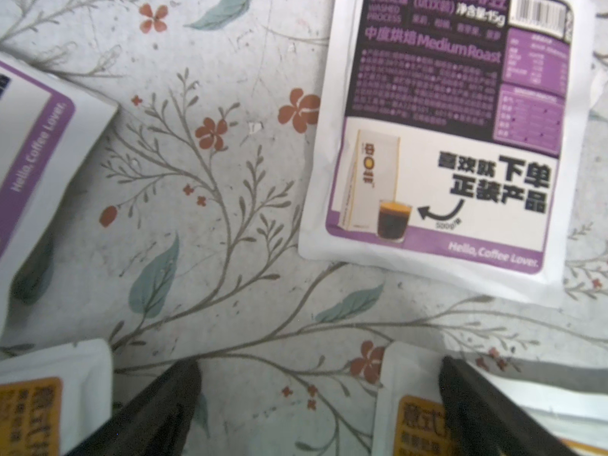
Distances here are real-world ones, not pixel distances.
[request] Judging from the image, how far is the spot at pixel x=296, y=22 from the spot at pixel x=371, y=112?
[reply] Approximately 4.8 centimeters.
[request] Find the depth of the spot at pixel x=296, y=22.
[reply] 10.1 centimeters or so.
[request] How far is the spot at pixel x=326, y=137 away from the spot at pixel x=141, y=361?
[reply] Best guess: 10.4 centimeters.
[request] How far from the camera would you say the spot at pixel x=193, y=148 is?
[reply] 10.1 centimeters.
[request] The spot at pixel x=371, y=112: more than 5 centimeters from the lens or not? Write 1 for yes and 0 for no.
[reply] 1
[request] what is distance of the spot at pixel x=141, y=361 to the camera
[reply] I'd estimate 9.9 centimeters.
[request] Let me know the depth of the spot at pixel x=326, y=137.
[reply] I'd say 9.3 centimeters.
